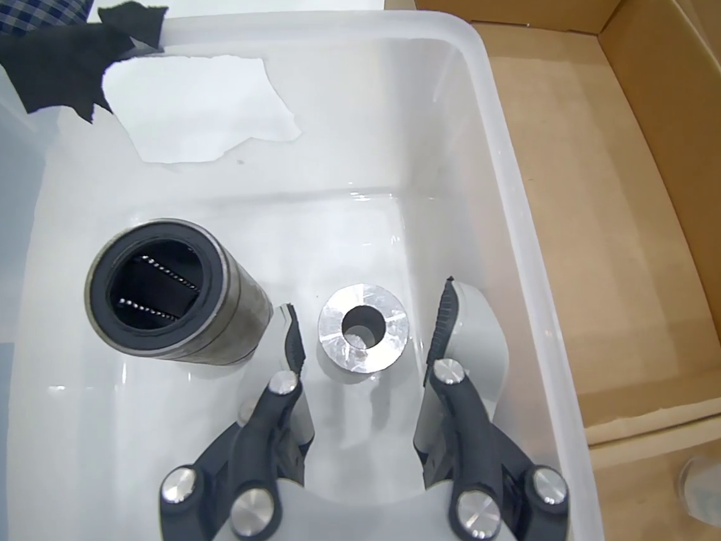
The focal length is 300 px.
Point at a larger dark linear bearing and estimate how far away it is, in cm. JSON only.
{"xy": [163, 293], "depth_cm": 13.5}
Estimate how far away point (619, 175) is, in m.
0.219
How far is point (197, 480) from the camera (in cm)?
6.7
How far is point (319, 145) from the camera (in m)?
0.157
